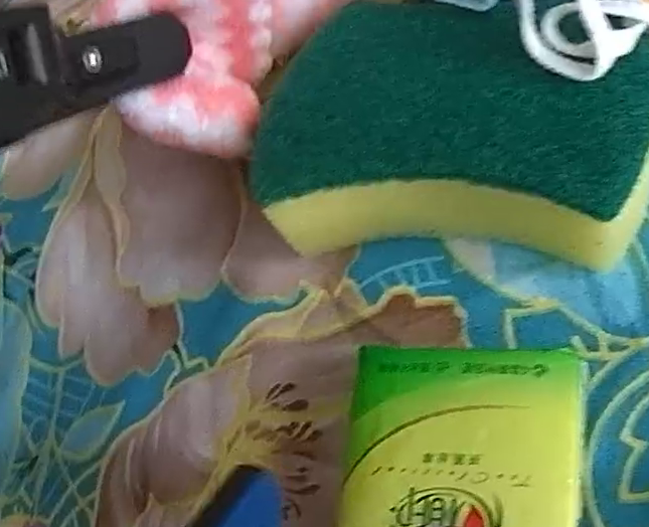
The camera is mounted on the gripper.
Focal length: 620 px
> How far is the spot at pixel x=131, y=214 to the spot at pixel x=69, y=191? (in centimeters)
5 centimetres
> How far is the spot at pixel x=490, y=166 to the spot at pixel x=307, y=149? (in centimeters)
5 centimetres
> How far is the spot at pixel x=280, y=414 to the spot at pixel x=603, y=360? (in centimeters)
8 centimetres
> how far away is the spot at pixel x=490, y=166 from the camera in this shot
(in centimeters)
12 centimetres
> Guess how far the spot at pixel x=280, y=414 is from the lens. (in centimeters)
15 centimetres
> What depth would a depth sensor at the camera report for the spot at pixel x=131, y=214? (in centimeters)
22 centimetres
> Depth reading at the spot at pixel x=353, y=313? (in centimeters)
16 centimetres
